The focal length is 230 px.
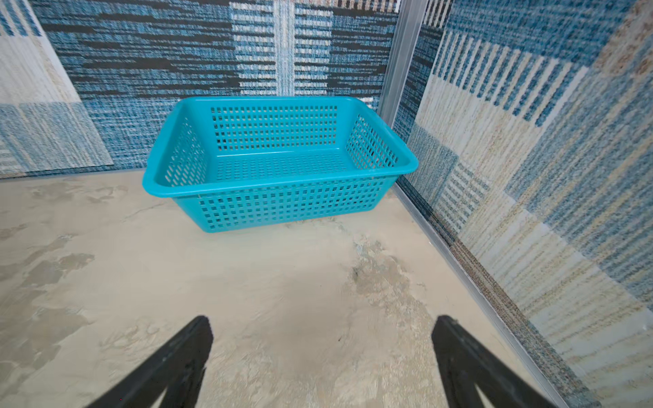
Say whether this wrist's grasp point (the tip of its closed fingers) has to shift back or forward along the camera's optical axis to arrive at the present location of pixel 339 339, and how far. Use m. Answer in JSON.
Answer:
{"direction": "forward", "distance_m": 0.160}

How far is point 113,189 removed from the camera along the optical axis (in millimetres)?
383

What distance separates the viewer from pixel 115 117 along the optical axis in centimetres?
40.4

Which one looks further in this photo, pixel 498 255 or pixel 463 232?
pixel 463 232

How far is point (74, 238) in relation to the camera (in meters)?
0.312

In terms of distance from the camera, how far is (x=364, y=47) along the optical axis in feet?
1.493

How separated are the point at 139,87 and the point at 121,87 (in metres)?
0.026

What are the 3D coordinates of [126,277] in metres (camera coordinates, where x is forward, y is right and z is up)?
(0.281, -0.241, -0.088)

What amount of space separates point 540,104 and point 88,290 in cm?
55.7

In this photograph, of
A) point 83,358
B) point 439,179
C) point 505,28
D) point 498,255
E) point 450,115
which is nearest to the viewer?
point 83,358

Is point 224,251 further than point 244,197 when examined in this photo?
Yes

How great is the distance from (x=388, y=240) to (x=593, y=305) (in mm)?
222

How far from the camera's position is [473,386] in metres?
0.076

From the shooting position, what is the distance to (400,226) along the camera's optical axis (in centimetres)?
38.6

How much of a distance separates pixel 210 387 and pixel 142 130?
16.87 inches

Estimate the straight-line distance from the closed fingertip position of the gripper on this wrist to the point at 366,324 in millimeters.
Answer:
201

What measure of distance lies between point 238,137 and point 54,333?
0.357m

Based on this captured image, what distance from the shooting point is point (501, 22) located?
0.951ft

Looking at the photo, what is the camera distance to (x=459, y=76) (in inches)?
13.96

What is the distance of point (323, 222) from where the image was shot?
1.234 ft

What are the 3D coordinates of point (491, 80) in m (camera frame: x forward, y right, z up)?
(0.310, 0.228, 0.153)

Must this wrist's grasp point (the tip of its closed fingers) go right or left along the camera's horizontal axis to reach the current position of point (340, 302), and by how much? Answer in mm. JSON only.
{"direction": "right", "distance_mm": 23}

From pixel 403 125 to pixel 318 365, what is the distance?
452 mm

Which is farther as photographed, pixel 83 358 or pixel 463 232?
pixel 463 232

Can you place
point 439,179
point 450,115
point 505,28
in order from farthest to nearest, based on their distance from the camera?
point 439,179 → point 450,115 → point 505,28

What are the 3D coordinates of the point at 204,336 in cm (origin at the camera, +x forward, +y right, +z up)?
(9.1, -4.7, -5.0)

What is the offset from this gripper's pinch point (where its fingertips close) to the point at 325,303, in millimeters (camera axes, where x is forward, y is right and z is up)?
(188, 5, -67)
